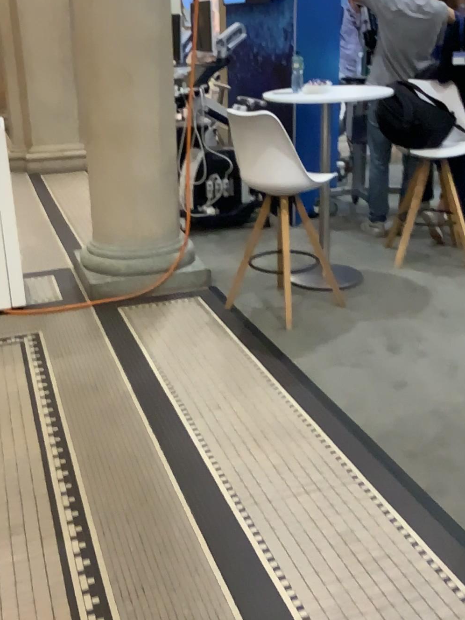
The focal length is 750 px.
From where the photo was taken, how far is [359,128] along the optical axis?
4.57 metres

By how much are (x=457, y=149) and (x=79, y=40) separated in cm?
225

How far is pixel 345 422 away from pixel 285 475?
43 centimetres

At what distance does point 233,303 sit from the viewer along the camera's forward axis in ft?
13.7

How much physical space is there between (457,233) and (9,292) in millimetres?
2705

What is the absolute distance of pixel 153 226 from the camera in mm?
4300

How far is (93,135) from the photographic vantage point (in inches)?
159

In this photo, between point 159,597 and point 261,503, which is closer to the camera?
point 159,597

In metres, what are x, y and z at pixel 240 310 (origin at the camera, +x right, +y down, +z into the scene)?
(0.04, 0.00, 4.07)

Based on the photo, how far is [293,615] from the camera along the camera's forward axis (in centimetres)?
201

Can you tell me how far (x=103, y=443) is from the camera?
2.81m

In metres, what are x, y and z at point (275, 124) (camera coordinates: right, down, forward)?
(0.21, -0.89, 3.59)

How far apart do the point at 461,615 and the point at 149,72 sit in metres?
3.08

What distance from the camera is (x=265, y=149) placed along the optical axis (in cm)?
357

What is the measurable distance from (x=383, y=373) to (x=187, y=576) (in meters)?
1.50

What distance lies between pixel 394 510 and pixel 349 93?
2.35m

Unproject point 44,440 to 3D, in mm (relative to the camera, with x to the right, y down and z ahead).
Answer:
(-708, 489, 2832)

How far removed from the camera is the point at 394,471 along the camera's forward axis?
2.61 meters

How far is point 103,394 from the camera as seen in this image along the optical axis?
3181 mm

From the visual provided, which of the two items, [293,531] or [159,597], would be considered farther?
[293,531]
